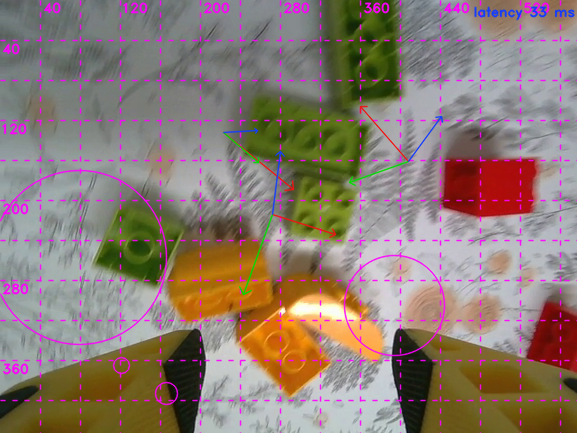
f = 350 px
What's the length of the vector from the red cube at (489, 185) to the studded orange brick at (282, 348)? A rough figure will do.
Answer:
0.14 meters
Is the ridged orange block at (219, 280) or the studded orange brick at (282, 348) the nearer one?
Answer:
the ridged orange block
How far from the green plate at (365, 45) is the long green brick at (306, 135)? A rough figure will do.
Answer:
0.05 meters
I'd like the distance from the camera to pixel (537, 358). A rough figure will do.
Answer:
0.25 meters
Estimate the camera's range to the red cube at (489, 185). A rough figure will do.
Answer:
0.19 meters
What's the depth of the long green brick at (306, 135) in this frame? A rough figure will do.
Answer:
0.18 meters
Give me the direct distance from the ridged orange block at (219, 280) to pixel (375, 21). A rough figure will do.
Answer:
0.15 meters
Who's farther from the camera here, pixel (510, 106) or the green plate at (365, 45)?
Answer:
pixel (510, 106)
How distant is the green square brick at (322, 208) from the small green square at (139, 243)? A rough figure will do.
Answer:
0.09 meters
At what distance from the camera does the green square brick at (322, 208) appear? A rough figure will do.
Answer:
0.18 meters
